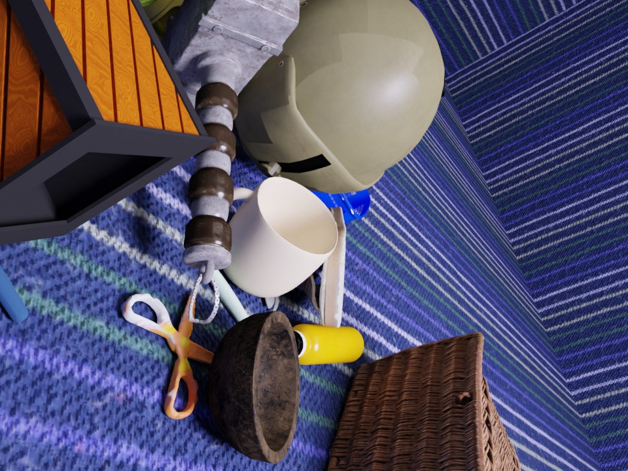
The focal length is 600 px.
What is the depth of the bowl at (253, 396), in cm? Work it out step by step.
Endpoints: (261, 312), (261, 461)
Real size ≈ 12.4 cm
Apparent size = 461 − 312 = 149 px
Distance = focal length × real size / apparent size = 600 × 12.4 / 149 = 49.9 cm
